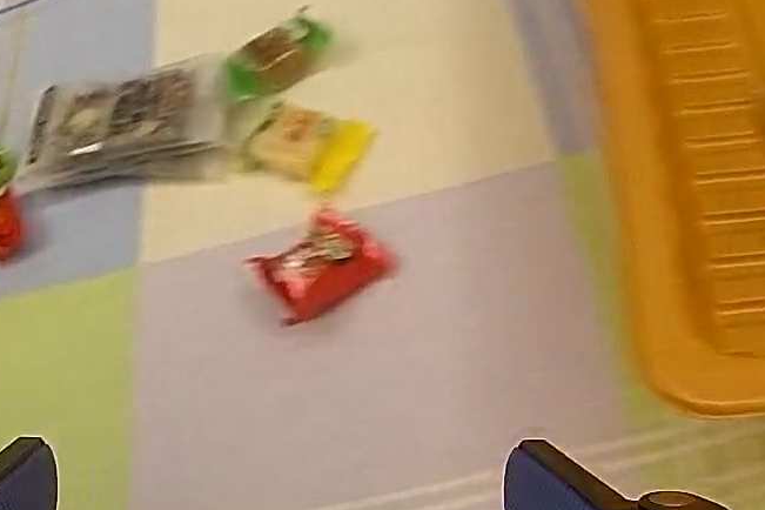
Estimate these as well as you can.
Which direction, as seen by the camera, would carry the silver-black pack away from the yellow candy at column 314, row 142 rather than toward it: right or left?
left

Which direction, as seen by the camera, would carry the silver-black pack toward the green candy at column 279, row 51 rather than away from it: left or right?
right

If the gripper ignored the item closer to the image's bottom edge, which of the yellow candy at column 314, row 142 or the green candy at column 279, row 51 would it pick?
the green candy

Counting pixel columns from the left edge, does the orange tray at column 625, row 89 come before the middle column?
no

